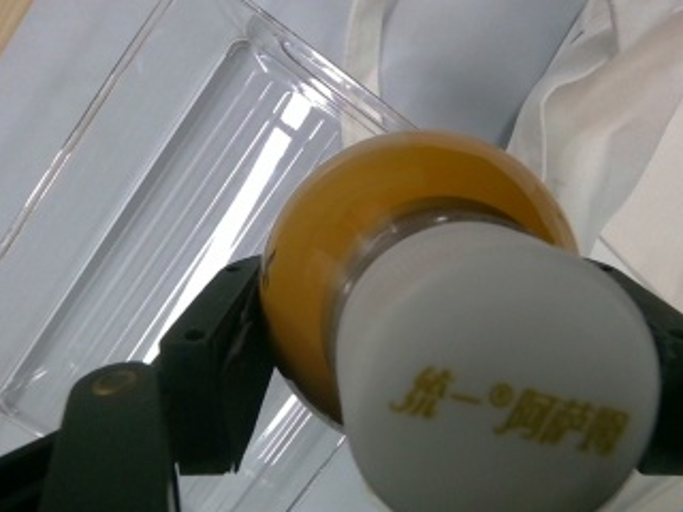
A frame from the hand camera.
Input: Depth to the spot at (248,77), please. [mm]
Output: 248 millimetres.
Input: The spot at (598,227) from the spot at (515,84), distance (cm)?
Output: 9.6 centimetres.
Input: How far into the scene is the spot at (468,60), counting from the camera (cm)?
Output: 24.8 centimetres.
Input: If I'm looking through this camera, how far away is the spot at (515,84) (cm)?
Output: 25.1 centimetres.
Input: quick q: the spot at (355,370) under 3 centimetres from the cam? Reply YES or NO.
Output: NO.
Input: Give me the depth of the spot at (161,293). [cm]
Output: 26.6 centimetres.
